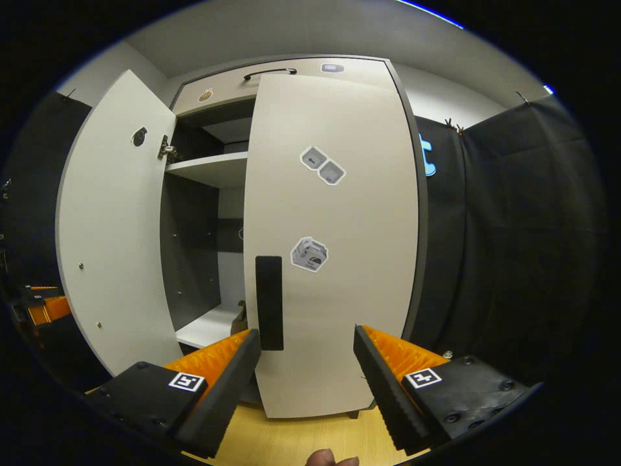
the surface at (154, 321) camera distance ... 0.30 meters
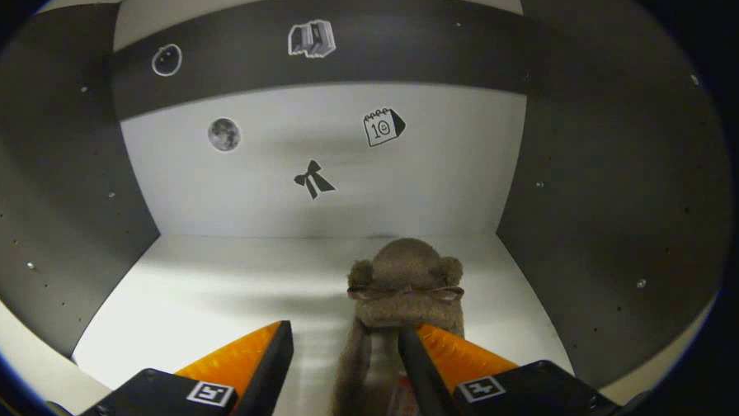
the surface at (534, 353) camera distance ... 0.17 meters
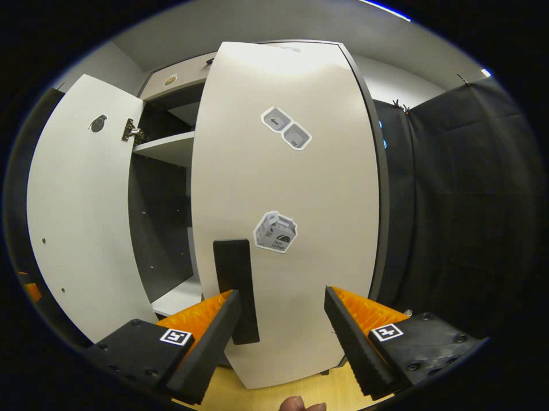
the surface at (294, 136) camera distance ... 0.24 meters
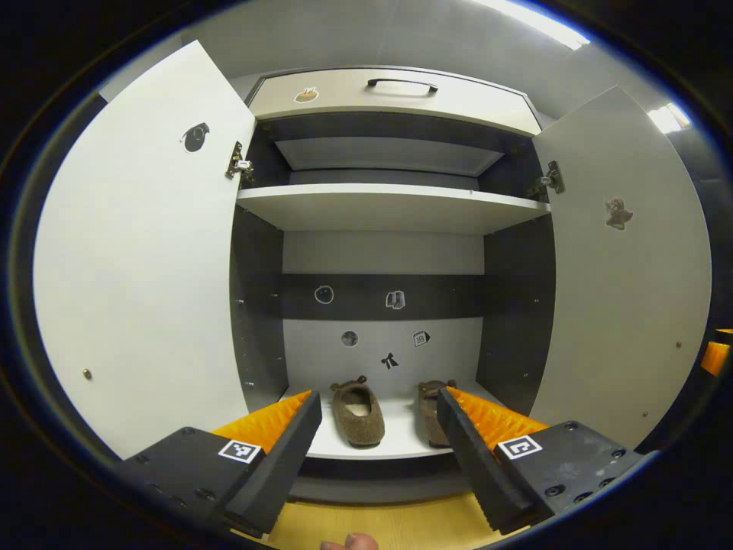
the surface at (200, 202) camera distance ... 0.21 meters
